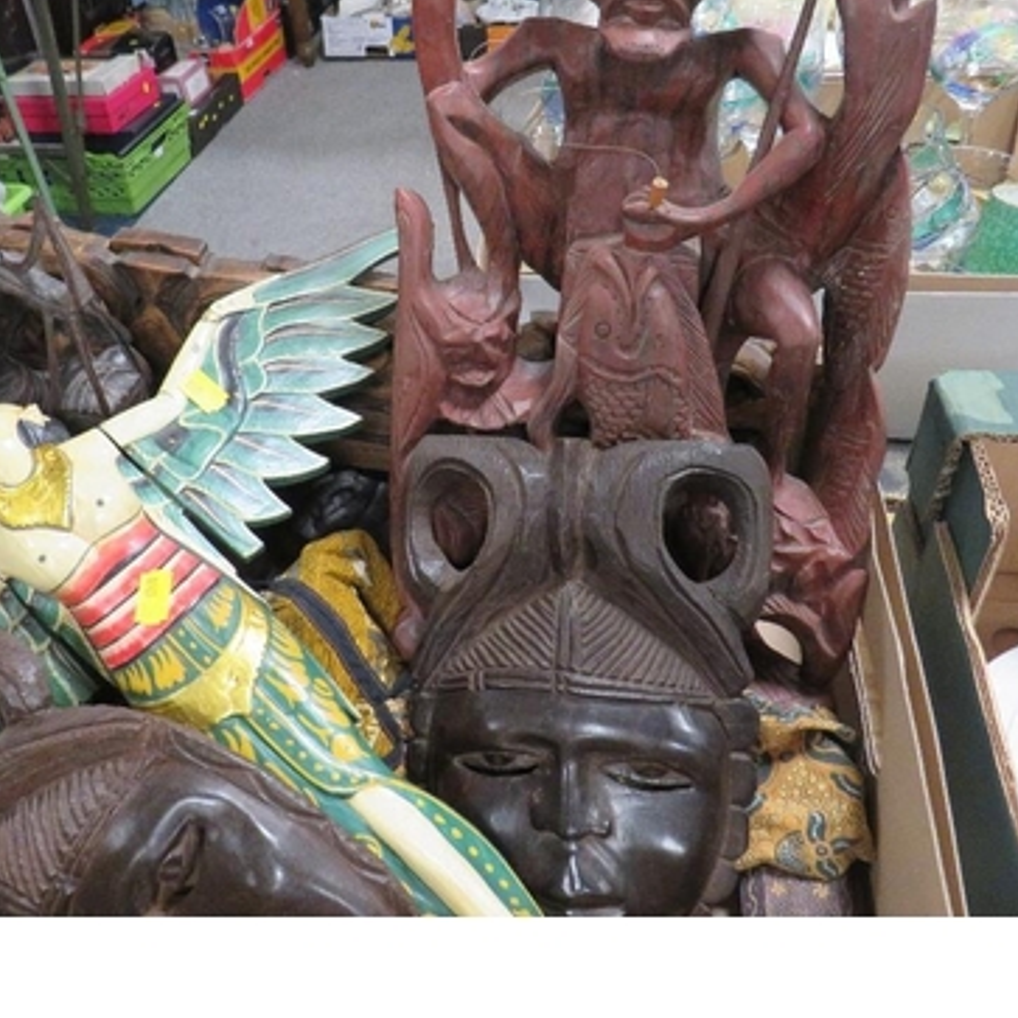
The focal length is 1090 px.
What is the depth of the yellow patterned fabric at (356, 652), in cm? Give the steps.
Edge pixels: (270, 581), (404, 768)
Real span ≈ 19.6 cm
Span in the image = √((404 − 270)² + (768 − 581)²) = 230 px
Distance from the camera = focal length × real span / span in the image = 1090 × 19.6 / 230 = 92.9 cm
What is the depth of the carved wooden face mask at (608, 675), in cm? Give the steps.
Edge pixels: (584, 440), (584, 916)
Real span ≈ 32.7 cm
Span in the image = 916 − 440 = 476 px
Distance from the camera = focal length × real span / span in the image = 1090 × 32.7 / 476 = 74.9 cm
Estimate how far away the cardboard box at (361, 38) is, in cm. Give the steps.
Edge pixels: (321, 38), (411, 34)
Real span ≈ 26.0 cm
Span in the image = √((411 − 321)² + (38 − 34)²) = 90 px
Distance from the camera = focal length × real span / span in the image = 1090 × 26.0 / 90 = 314.9 cm
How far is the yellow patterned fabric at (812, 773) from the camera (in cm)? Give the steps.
Edge pixels: (806, 698), (806, 879)
Real span ≈ 14.0 cm
Span in the image = 879 − 698 = 181 px
Distance from the camera = focal length × real span / span in the image = 1090 × 14.0 / 181 = 84.3 cm
